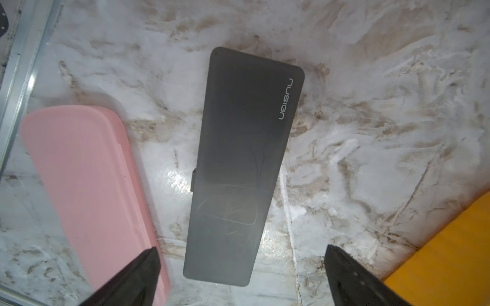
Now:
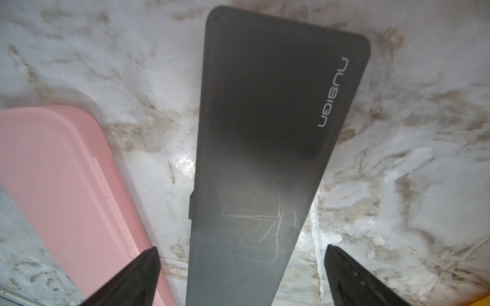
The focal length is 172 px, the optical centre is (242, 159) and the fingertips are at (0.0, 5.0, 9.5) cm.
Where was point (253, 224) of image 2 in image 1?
[239, 191]
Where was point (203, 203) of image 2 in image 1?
[202, 176]
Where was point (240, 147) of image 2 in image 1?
[229, 133]
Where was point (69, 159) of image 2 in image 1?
[98, 145]
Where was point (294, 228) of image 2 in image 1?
[268, 193]
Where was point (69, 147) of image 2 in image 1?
[100, 135]
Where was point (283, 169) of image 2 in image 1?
[259, 149]
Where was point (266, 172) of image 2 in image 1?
[247, 151]
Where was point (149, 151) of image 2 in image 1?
[160, 141]
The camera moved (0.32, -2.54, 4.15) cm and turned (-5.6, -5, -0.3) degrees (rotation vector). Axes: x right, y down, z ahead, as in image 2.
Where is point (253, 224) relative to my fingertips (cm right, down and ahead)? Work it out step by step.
Same point in image 1: (239, 191)
Lens distortion: small
Corrected for the turn = (239, 191) rotated by (5.6, 5, 0.3) degrees = (254, 174)
Parallax in y = 174 - 224 = -50 px
Pixels from centre = 174 - 159 = 15 px
Depth = (focal length * move down - pixels from centre * move ahead) / parallax = (172 * (-2.54) - 15 * 4.15) / (-50) = (-436.88 - 62.25) / (-50) = -499.13 / (-50) = 10.0 cm
Right of the camera: about 0.6 cm
Down from the camera: about 3.6 cm
Offset = (right, down, depth) - fingertips = (0.6, 3.6, 10.0) - (0.0, 5.0, 9.5) = (0.6, -1.4, 0.5) cm
Between the fingers? maybe
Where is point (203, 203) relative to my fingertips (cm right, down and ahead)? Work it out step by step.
Same point in image 1: (202, 176)
Lens distortion: small
Corrected for the turn = (202, 176) rotated by (5.6, 5, 0.3) degrees = (218, 159)
Parallax in y = 159 - 203 = -44 px
Pixels from centre = 159 - 159 = 0 px
Depth = (focal length * move down - pixels from centre * move ahead) / parallax = (172 * (-2.54) - 0 * 4.15) / (-44) = (-436.88 - 0) / (-44) = -436.88 / (-44) = 9.9 cm
Right of the camera = (x - centre x) * depth / focal length = (203 - 242) * 9.9 / 172 = -2.2 cm
Down from the camera = (y - centre y) * depth / focal length = (203 - 159) * 9.9 / 172 = 2.5 cm
Offset = (right, down, depth) - fingertips = (-2.2, 2.5, 9.9) - (0.0, 5.0, 9.5) = (-2.2, -2.5, 0.4) cm
Between the fingers? no
